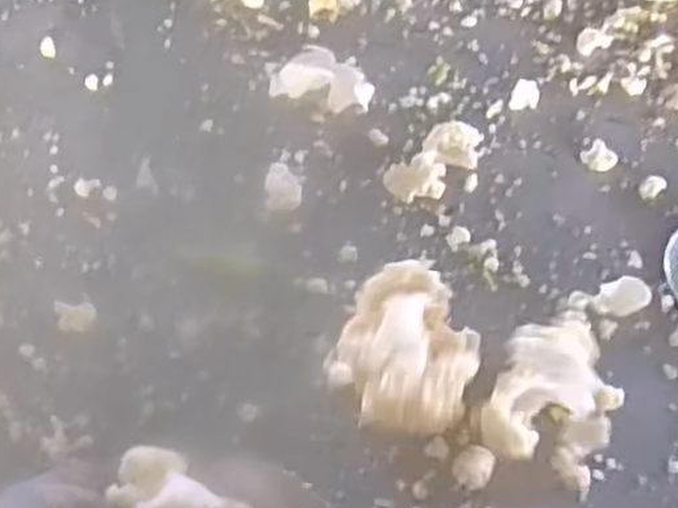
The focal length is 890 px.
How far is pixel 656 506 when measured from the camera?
37.1 cm

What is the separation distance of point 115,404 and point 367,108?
0.190 m

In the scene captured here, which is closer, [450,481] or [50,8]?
[450,481]

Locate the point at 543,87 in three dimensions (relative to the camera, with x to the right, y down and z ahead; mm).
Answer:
(105, -86, 472)

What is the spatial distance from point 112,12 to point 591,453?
331 millimetres

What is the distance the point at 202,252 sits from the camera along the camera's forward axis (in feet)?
1.354

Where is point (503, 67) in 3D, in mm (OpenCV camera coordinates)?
(86, -98, 479)

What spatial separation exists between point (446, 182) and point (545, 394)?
5.04 inches

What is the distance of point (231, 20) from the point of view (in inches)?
19.00

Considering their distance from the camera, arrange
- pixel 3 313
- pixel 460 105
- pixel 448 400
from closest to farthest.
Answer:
pixel 448 400 < pixel 3 313 < pixel 460 105

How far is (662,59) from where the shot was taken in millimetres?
482

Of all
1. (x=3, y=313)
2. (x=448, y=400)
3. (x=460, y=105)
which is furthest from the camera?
(x=460, y=105)

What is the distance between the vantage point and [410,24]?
48.9cm

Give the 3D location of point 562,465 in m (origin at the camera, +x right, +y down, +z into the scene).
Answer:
(0.091, 0.087, 0.371)

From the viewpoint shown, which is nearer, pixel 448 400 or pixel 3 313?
pixel 448 400

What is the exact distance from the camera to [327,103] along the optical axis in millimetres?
456

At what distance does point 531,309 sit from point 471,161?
8.1cm

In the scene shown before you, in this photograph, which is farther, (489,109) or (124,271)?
(489,109)

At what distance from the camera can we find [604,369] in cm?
40.1

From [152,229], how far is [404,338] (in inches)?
5.37

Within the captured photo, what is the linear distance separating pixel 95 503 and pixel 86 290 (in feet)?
0.404

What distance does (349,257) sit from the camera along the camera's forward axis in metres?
0.415

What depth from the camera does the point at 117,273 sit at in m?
0.405
